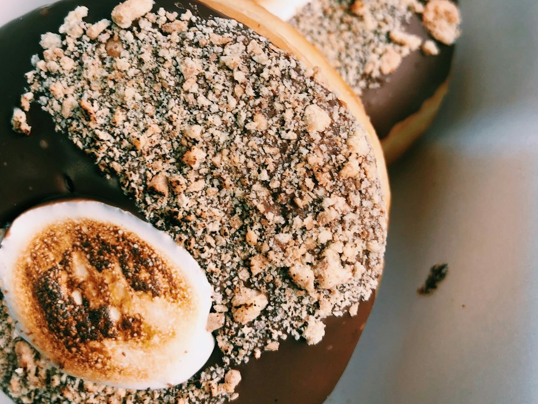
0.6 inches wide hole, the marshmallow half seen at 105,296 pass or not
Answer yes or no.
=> no
